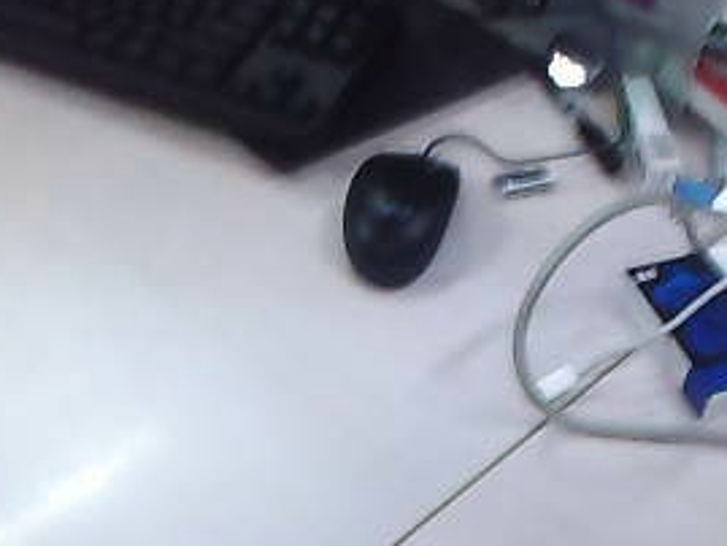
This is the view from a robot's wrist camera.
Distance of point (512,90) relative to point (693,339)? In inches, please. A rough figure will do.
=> 10 inches
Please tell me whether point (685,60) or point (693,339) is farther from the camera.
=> point (685,60)
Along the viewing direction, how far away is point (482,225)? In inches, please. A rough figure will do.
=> 29 inches
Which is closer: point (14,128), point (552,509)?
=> point (552,509)
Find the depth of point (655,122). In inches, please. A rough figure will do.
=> 30 inches
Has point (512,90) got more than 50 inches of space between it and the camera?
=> no
